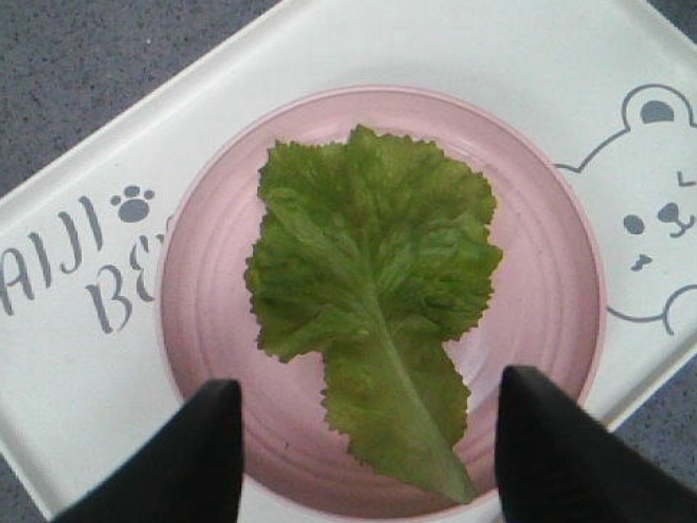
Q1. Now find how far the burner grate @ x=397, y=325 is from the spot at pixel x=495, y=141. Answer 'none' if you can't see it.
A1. none

Q2. How far is it from the spot at pixel x=497, y=62 over to the spot at pixel x=508, y=154?
A2. 62 mm

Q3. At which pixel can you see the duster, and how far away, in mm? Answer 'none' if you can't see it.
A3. none

Q4. Which one is more distant from the lens: the spot at pixel x=134, y=502 or the spot at pixel x=391, y=299?
A4. the spot at pixel x=391, y=299

Q5. How far from the camera would you say the leaf @ x=374, y=286 is? Answer 'none' if you can't see it.
A5. 312 mm

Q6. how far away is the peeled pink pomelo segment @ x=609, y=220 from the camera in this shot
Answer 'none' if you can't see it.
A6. none

